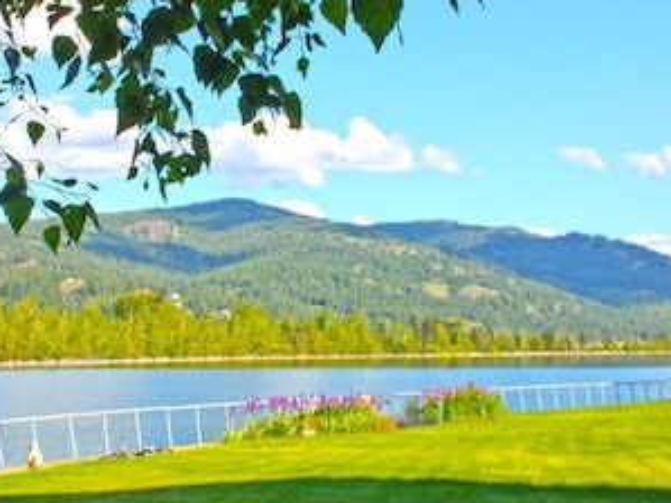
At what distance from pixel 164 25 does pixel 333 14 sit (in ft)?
1.30

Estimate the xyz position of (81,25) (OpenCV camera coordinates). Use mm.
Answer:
(-572, -509, 2259)

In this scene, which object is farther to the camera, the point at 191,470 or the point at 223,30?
the point at 191,470

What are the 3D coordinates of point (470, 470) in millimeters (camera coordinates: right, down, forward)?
(1843, 3024, 14415)

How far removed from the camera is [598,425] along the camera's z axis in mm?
22956

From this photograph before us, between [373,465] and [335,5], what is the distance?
13997 mm

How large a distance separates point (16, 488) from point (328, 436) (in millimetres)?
10147

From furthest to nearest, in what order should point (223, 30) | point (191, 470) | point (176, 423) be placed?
point (176, 423) > point (191, 470) > point (223, 30)

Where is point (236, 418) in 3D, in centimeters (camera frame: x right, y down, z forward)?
(-272, 457, 2797)

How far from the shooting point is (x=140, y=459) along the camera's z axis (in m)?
19.5

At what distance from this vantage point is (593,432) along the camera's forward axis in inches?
825

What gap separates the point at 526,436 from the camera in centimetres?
2052

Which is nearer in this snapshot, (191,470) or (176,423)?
(191,470)

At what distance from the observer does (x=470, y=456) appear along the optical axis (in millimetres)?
16612

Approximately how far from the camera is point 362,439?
22296 mm

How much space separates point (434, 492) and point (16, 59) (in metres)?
8.75

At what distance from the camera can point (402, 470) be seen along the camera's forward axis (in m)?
14.6

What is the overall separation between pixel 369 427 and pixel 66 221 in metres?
24.2

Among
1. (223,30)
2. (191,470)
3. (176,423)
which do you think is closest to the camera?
(223,30)

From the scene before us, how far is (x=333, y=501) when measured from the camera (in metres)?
10.7

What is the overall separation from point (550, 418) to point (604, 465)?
11.7m

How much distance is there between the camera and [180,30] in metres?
2.21
